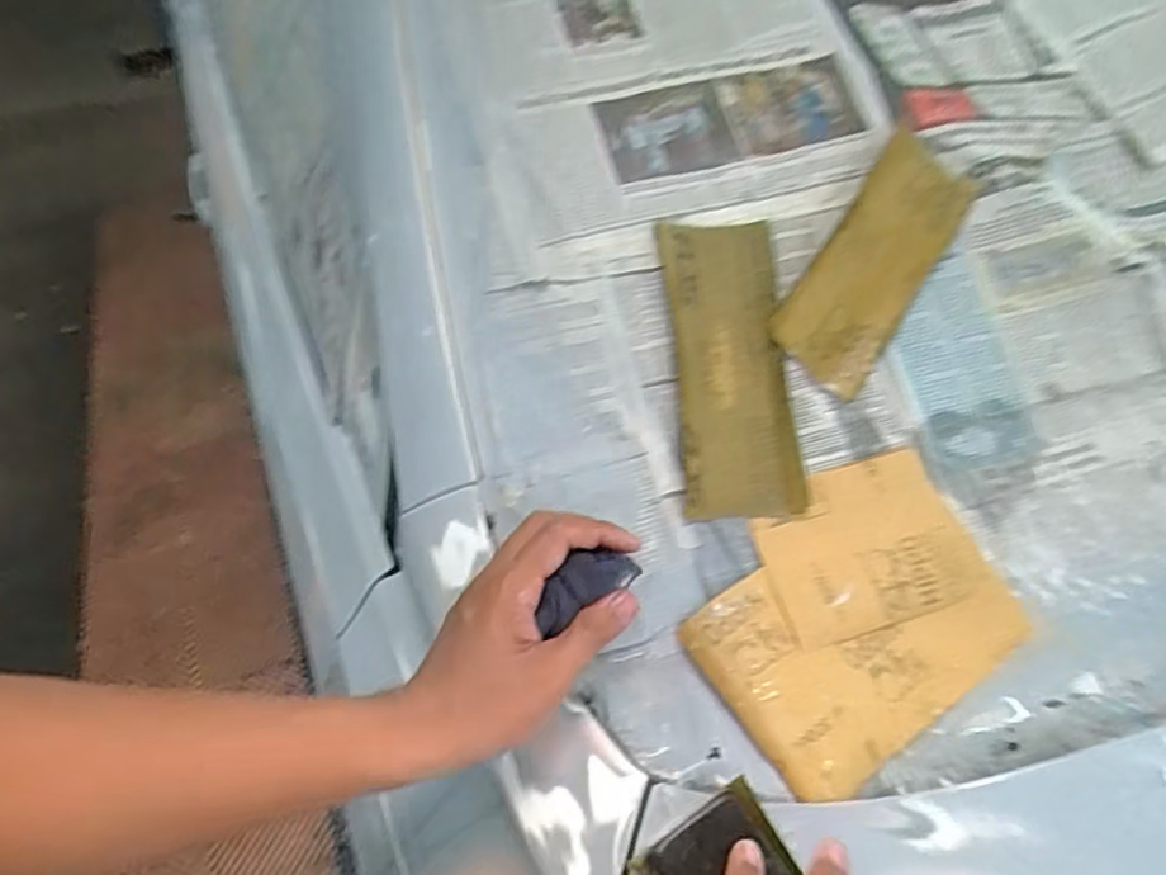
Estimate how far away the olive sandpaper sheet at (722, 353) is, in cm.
56.1
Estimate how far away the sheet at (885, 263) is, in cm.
58.5
